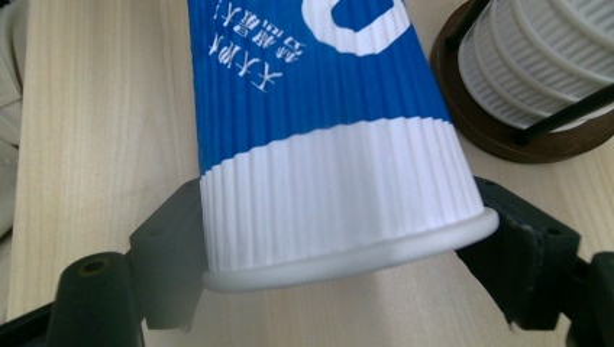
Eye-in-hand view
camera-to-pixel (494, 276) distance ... 7.4 centimetres
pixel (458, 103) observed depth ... 17.0 centimetres
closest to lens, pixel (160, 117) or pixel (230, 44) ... pixel (230, 44)
